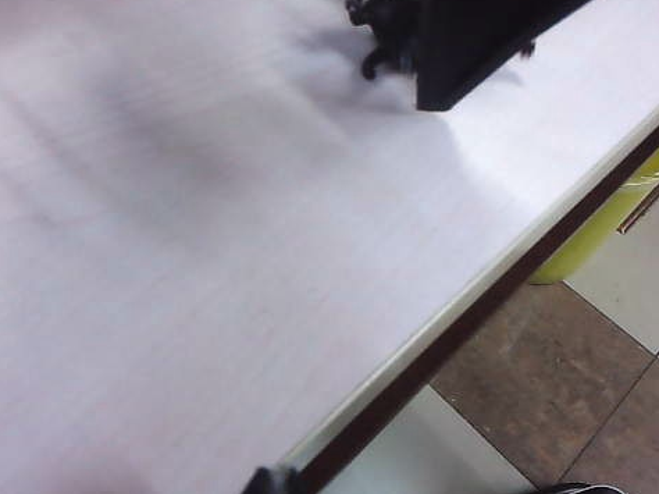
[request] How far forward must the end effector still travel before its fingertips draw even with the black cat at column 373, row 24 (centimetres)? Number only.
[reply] 14.7
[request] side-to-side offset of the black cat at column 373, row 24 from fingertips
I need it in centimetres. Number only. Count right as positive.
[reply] 1.8
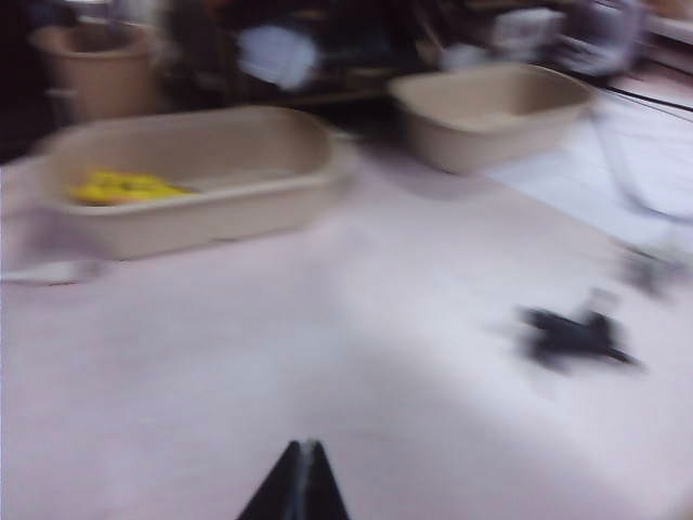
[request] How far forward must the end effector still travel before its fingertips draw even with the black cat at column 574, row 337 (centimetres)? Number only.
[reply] 14.3
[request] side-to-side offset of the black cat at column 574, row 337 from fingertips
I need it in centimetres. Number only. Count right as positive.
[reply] 12.2
